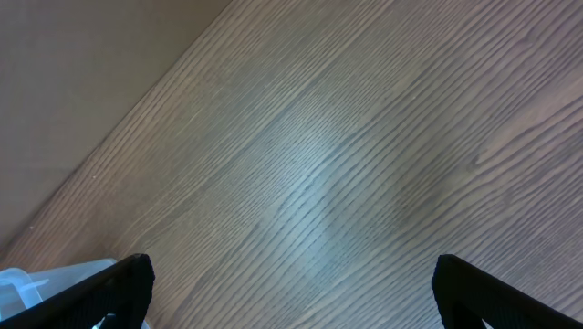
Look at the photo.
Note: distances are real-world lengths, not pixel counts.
**Next, the distance between pixel x=381, y=193 and pixel x=348, y=299.**
~135 mm.

**Is pixel x=556, y=68 more distant from the camera than 580 mm? (Y/N)**
N.

**Guess how far pixel x=382, y=210 is from the lens.**
~358 mm.

**If I'm looking through this camera, how far away is pixel x=379, y=284?**
~354 mm.

**Are the camera and pixel x=348, y=299 more than 200 mm apart? (Y/N)**
Y.

**What's the z-distance of pixel x=331, y=44 from the camera?**
~381 mm.

**How far off is pixel x=381, y=193 from whoever took this picture?**
~359 mm.

